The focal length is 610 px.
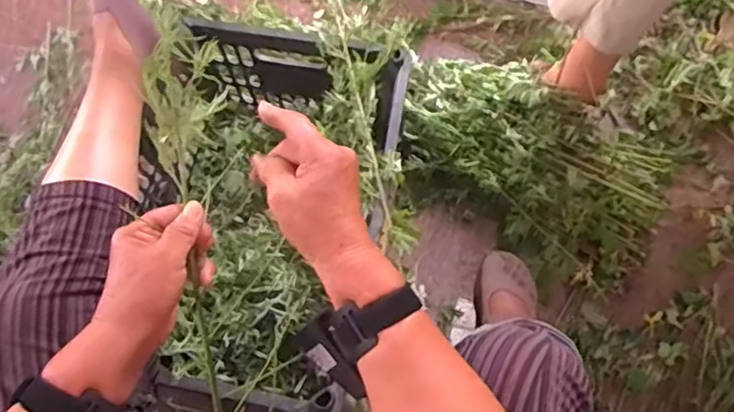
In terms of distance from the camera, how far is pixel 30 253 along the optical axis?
24.17 inches

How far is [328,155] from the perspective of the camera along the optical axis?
0.437 m

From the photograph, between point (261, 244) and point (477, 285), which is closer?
point (261, 244)

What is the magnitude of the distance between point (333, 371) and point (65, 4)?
1106 mm

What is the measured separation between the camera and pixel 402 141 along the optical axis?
101.6cm

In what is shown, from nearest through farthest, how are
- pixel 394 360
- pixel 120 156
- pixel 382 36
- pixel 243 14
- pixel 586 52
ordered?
pixel 394 360
pixel 120 156
pixel 382 36
pixel 586 52
pixel 243 14

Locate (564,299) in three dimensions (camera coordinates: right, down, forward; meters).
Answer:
(0.311, 0.148, 0.974)

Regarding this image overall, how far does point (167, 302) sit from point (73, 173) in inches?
13.76

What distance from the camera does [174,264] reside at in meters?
0.436

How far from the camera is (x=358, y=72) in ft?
2.600

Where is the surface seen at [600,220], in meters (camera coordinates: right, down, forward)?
(0.351, 0.022, 0.925)

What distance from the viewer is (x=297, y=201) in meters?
0.435

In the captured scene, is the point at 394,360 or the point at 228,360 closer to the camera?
the point at 394,360

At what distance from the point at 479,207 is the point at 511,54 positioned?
0.329m

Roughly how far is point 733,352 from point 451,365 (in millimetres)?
701

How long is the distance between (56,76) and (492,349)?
1.056 meters

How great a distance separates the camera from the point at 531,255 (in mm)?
988

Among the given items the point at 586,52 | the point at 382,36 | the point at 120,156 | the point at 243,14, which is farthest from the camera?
the point at 243,14

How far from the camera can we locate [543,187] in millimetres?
953

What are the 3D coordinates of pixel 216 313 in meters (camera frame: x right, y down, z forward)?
(-0.208, 0.149, 0.842)

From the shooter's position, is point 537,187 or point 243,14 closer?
point 537,187

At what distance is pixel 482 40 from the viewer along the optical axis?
45.50 inches

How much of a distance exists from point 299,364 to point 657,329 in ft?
1.793
